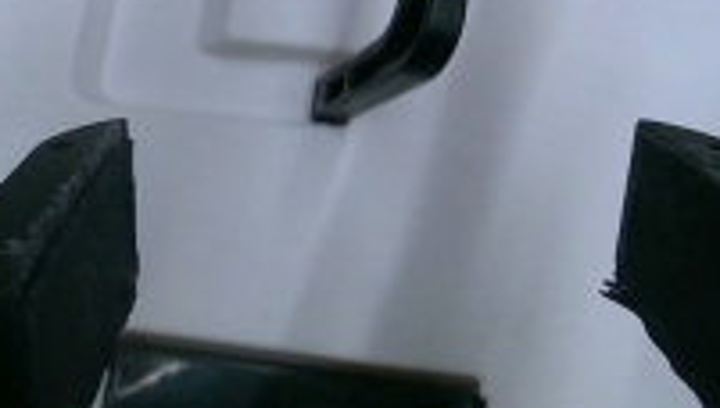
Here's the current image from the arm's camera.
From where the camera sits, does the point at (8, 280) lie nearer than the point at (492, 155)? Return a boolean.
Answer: true
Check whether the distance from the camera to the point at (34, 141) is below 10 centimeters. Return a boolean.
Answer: false
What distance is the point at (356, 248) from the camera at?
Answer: 15.0 centimeters, roughly.
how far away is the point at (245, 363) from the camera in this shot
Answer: Around 14.8 centimeters.
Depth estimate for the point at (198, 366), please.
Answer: It's roughly 14.8 centimeters from the lens.
